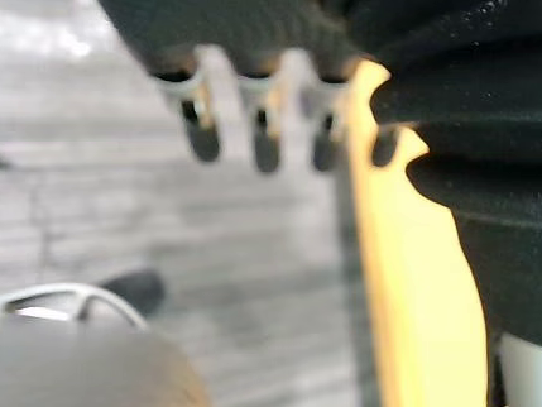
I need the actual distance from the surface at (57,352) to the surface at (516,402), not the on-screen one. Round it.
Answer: Roughly 16 centimetres.
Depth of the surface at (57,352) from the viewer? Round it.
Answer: About 16 centimetres.
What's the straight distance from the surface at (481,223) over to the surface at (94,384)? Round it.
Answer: Close to 14 centimetres.
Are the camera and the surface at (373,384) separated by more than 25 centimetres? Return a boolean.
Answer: True
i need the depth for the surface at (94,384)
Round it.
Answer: It's 14 centimetres away.
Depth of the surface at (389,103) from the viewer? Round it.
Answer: Depth: 8 centimetres.
